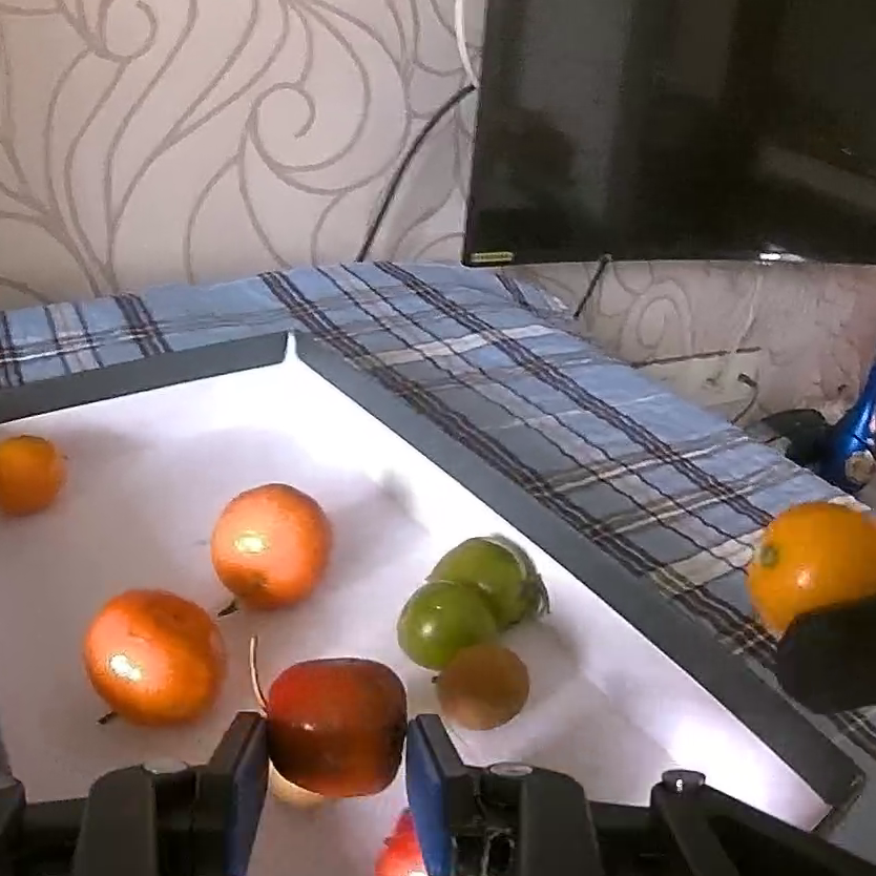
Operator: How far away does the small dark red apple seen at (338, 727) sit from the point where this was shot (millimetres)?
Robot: About 149 mm from the camera.
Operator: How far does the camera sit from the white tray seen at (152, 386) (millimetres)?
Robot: Its depth is about 342 mm.
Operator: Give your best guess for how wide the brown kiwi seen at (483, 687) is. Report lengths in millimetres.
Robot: Maybe 27 mm.
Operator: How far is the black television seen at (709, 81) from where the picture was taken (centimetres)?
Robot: It's roughly 62.9 cm from the lens.
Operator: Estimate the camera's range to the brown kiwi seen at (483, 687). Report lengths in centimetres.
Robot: Around 21.2 cm.
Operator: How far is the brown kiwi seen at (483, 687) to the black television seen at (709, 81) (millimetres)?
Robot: My estimate is 745 mm.
